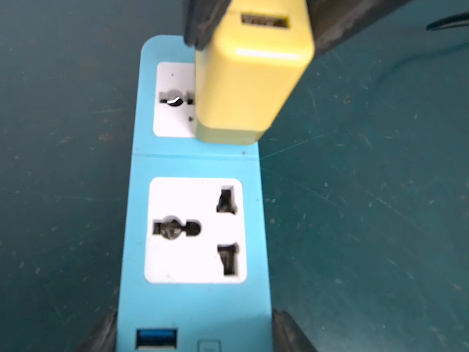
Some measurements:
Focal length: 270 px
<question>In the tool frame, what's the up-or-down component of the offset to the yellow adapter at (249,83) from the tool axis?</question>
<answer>8 centimeters up.</answer>
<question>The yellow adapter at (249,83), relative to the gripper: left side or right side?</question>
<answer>Right.</answer>
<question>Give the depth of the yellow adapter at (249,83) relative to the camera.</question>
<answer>~7 centimeters.</answer>
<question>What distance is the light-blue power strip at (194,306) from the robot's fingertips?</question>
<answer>~2 centimeters.</answer>
